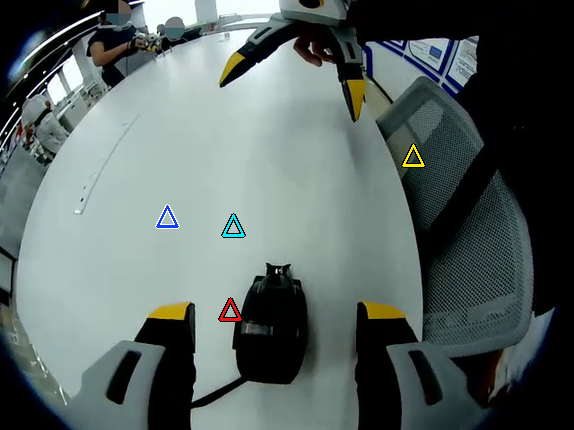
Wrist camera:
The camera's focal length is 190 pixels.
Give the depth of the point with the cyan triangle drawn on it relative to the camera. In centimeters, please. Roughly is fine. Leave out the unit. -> 22
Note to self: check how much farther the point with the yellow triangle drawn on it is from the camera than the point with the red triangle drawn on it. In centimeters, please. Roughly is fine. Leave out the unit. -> 9
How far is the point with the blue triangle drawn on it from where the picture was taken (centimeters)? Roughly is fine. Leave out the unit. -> 22
